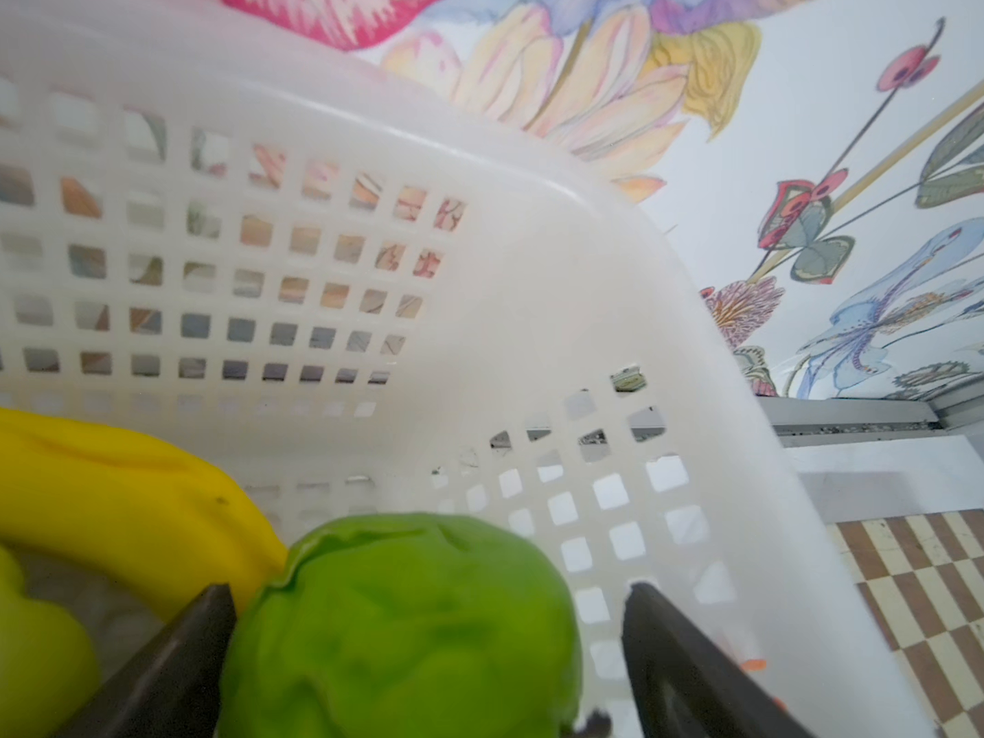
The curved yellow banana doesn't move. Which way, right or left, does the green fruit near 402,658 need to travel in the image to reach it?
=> Left
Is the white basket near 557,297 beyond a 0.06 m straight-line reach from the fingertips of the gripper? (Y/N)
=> Y
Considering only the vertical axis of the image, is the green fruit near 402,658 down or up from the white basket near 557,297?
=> Down
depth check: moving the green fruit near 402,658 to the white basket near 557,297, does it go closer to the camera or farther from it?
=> Farther
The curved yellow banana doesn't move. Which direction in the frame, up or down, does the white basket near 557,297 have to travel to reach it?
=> Down
